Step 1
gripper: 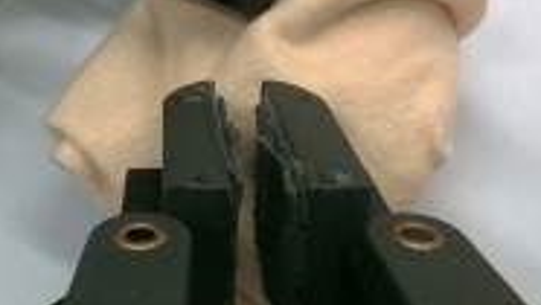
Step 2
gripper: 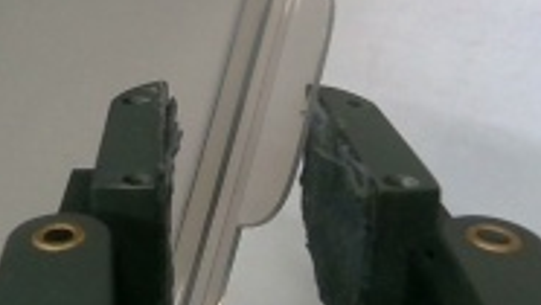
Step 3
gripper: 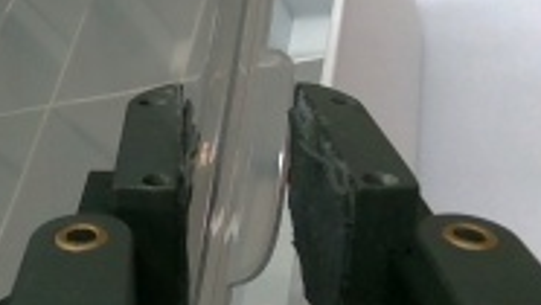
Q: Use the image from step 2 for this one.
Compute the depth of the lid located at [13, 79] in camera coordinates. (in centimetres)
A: Roughly 22.0 cm from the viewpoint.
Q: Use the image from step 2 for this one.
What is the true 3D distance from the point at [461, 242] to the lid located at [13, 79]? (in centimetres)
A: Somewhere around 19.0 cm.
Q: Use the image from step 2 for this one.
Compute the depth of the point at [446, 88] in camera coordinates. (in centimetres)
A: Looks like 14.2 cm.
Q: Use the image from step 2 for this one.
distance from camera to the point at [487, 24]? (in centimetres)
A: 14.7 cm from the camera.
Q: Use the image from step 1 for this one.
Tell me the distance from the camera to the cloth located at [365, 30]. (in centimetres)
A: That's 10.0 cm.
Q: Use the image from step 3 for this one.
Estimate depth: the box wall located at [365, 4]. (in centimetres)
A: I'd estimate 16.2 cm.
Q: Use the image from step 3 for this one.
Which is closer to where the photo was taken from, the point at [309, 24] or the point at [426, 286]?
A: Closer: the point at [426, 286]
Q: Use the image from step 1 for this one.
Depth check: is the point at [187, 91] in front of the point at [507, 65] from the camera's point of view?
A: yes
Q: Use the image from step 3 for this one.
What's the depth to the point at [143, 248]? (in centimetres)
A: Close to 7.7 cm.
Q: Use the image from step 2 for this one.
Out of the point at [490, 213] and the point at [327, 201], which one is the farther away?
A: I'd go with the point at [490, 213].
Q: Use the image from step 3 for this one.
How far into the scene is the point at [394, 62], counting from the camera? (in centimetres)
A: 18.7 cm or so.
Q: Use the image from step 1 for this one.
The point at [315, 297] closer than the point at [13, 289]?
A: yes
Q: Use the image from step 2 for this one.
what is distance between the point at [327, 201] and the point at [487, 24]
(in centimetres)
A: 8.0 cm or so.
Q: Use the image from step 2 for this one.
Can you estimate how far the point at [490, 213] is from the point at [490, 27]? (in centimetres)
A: That's roughly 4.6 cm.
